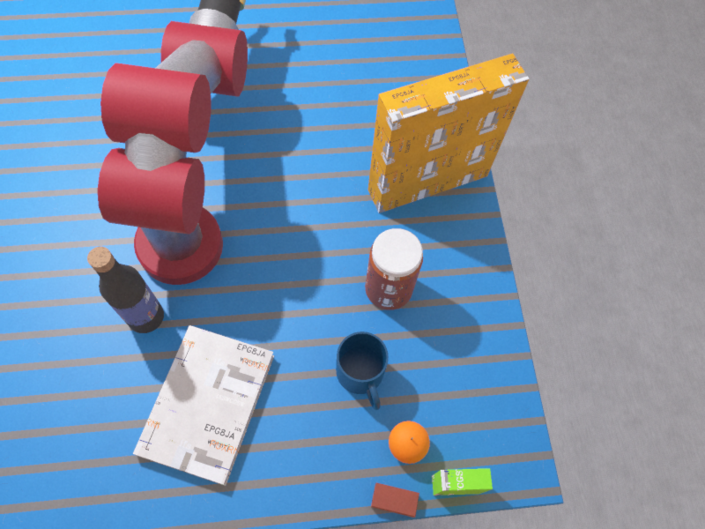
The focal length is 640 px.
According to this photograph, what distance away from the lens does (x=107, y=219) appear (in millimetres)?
898

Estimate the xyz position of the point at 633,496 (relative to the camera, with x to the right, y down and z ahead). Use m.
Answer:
(0.739, 0.611, 1.676)

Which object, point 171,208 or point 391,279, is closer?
point 171,208

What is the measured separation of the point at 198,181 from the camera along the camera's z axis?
0.929 m

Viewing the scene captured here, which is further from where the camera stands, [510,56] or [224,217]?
[224,217]

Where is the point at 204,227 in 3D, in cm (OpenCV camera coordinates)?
(-24.9, -6.3, 106.8)

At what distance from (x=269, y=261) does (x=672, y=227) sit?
1.483 meters

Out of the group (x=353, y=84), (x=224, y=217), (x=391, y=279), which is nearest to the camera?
(x=391, y=279)

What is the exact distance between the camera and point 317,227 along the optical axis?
111.5 centimetres

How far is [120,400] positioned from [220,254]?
282mm

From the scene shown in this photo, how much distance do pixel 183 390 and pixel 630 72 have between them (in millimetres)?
1992

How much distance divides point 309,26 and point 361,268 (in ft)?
1.800

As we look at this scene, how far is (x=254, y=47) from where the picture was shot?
1.274 meters

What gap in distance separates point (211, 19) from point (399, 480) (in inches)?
31.35

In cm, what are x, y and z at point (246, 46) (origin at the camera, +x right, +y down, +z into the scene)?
(-18.4, -37.7, 110.2)

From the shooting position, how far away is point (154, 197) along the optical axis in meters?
0.866

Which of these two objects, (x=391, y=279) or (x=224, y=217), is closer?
(x=391, y=279)

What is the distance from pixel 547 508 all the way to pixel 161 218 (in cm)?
129.8

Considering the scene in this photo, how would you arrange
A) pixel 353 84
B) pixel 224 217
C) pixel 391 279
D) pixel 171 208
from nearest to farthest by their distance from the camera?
pixel 171 208, pixel 391 279, pixel 224 217, pixel 353 84

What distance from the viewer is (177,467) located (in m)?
0.923

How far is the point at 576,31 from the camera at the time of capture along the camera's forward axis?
2.329 metres

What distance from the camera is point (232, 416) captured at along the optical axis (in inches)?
37.62

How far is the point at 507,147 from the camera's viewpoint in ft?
6.922
